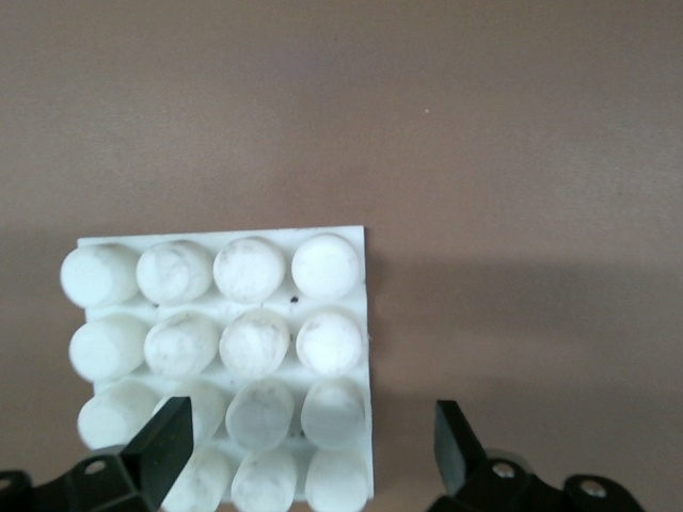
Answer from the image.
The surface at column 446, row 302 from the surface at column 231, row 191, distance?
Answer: Around 10.9 centimetres, point to point.
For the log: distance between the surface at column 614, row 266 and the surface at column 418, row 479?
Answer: The distance is about 13.3 centimetres.
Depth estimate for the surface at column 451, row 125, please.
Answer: The surface at column 451, row 125 sits about 17.8 centimetres away.
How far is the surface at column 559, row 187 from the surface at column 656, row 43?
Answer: The distance is about 7.1 centimetres.
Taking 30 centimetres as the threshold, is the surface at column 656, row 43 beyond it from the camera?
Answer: no
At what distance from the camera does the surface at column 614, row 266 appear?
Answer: Maybe 18.2 centimetres.
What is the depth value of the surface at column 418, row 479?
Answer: The camera is 19.5 centimetres from the surface at column 418, row 479.
